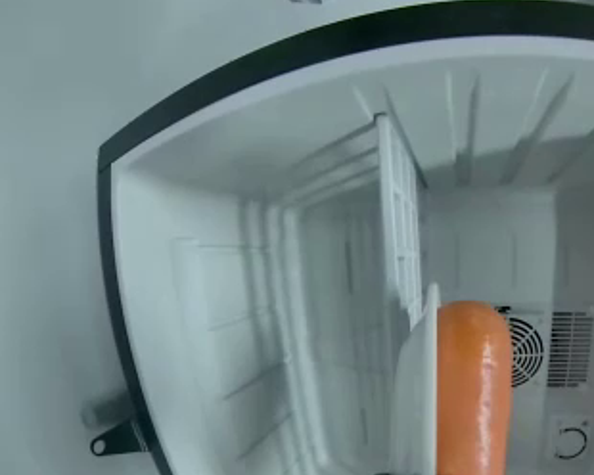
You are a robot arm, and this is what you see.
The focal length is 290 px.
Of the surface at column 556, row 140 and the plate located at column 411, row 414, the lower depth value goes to the plate located at column 411, row 414.
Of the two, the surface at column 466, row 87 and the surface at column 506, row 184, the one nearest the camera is the surface at column 466, row 87.
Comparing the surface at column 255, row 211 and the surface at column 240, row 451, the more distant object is the surface at column 255, row 211.
